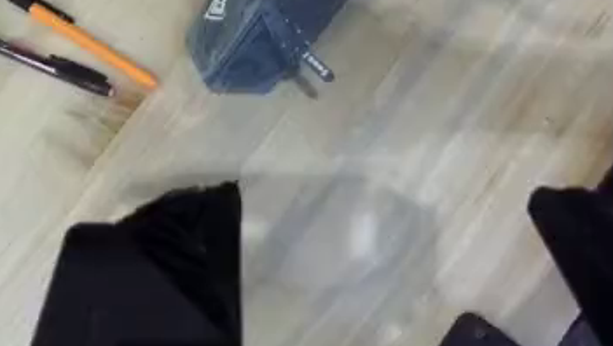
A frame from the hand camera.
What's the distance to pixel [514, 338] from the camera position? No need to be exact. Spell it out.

Four hundred ninety-five millimetres.

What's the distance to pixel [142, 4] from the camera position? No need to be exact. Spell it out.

Four hundred eighty millimetres.

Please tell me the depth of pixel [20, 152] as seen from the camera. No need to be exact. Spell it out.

Four hundred sixty millimetres.

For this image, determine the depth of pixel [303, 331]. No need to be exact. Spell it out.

Four hundred seventy-six millimetres.

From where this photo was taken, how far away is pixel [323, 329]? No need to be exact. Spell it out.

Four hundred seventy-eight millimetres.

